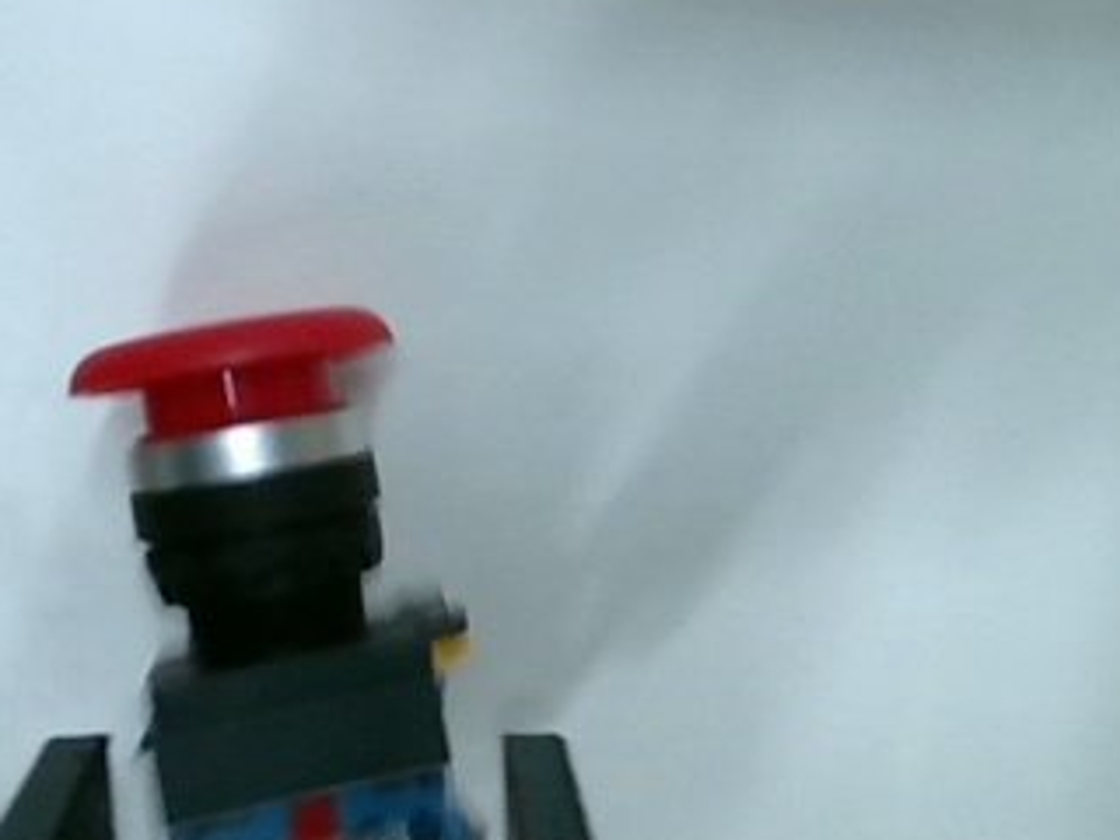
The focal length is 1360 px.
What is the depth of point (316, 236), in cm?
17.9
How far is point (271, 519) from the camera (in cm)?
15.6
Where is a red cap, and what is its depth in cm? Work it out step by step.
Position in the image: (239, 372)
Edges: (224, 324), (241, 421)
Apparent size = √((241 - 224)² + (421 - 324)²) = 98 px
Real size ≈ 1.1 cm
Depth = focal length · real size / apparent size = 1360 · 1.1 / 98 = 15.3 cm
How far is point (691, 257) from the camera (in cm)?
18.2
